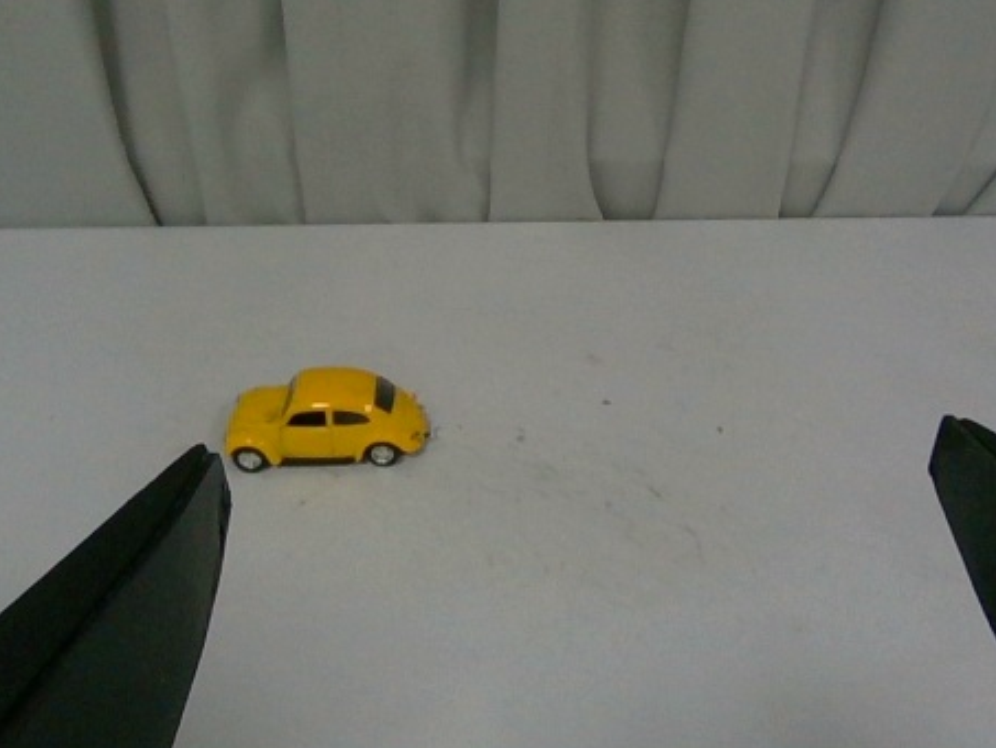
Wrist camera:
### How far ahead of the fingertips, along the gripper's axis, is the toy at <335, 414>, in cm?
Close to 25.8 cm.

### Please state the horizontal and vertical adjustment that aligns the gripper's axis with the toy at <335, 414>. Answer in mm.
You'd move 76 mm to the left and 215 mm down.

